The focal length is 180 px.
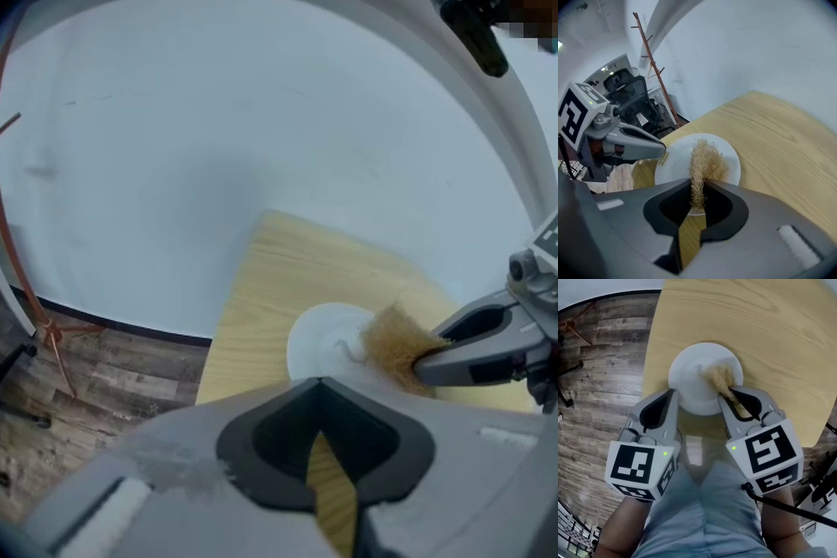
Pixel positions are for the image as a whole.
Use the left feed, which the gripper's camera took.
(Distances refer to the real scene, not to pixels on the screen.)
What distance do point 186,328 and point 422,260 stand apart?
3.484 feet

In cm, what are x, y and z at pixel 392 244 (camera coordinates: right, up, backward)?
(40.1, 12.8, -55.1)

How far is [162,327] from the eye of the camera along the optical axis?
0.760 metres

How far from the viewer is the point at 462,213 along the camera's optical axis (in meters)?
0.468

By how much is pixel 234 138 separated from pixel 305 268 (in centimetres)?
37.7

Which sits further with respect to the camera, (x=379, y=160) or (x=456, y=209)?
(x=456, y=209)

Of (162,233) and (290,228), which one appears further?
(162,233)

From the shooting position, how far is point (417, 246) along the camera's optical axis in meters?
0.553

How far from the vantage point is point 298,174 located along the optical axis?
43.2cm

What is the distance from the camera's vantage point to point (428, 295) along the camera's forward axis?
1.123ft

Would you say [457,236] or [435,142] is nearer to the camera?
[435,142]

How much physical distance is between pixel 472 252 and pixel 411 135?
677mm

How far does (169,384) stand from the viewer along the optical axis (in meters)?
0.679

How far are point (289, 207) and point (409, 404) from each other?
1.643 ft

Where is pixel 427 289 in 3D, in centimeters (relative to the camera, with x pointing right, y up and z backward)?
(38.8, -2.7, -37.4)

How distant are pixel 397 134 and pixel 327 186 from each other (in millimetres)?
258

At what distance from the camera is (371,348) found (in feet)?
0.454

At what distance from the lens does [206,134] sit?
36.8cm

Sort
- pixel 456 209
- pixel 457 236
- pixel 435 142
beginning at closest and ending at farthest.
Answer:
pixel 435 142, pixel 456 209, pixel 457 236

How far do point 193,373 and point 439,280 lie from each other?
1252mm

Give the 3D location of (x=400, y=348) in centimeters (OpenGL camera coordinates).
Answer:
(9.9, -5.9, -12.1)

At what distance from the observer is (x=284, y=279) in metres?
0.231

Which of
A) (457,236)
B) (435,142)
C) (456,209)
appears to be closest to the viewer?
(435,142)
